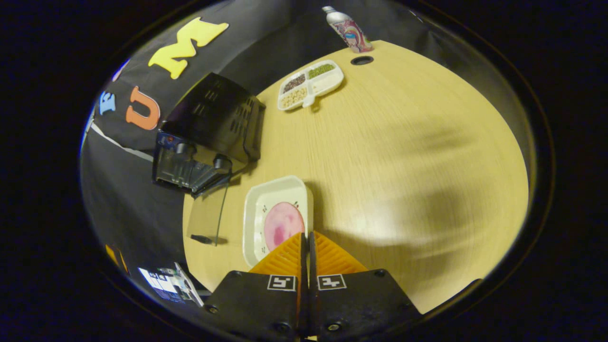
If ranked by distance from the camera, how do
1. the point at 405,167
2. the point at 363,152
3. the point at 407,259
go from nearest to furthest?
the point at 407,259, the point at 405,167, the point at 363,152

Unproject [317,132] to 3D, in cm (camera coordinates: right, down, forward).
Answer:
(2.0, -7.6, 23.0)

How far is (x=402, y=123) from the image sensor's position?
153mm

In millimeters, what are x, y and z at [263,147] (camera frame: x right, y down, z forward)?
(-83, -63, 300)

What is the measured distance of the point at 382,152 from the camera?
15.9cm

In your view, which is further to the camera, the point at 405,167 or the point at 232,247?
the point at 232,247

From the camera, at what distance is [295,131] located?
10.24 inches

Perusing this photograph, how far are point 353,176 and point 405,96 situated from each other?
16.0 cm

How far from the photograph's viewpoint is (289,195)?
0.197 m

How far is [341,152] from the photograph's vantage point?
19.3 centimetres

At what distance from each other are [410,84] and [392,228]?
0.785ft

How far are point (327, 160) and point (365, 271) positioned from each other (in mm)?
161

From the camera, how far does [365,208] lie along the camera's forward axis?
5.92 inches

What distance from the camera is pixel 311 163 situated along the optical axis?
0.707ft

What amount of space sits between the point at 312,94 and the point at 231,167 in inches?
8.49

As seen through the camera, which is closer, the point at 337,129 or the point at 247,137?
the point at 337,129

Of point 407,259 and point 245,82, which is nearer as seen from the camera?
point 407,259

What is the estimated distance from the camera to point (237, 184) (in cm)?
31.9

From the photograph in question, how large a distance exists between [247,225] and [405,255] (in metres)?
0.218

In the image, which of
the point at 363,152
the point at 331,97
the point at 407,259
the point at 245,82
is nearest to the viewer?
the point at 407,259

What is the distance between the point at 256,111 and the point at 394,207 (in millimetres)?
358

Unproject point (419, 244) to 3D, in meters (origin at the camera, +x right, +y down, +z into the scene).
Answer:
(0.112, 0.077, 0.101)

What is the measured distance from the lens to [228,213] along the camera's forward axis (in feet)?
1.011
